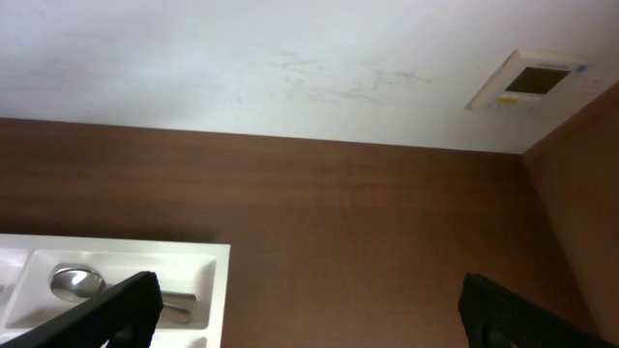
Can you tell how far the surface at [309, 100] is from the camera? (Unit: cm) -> The surface at [309, 100] sits about 55.0 centimeters away.
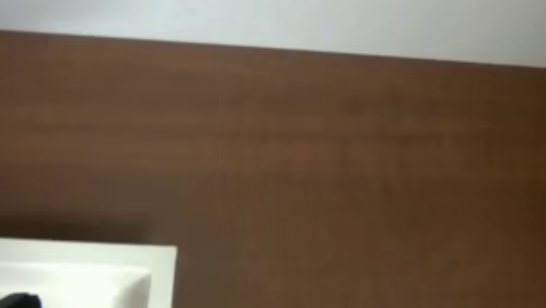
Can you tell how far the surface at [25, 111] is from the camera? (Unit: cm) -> The surface at [25, 111] sits about 57.6 centimeters away.
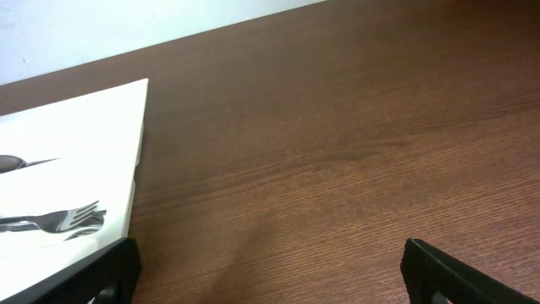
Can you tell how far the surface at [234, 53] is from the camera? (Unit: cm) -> The surface at [234, 53] sits about 47.4 centimeters away.
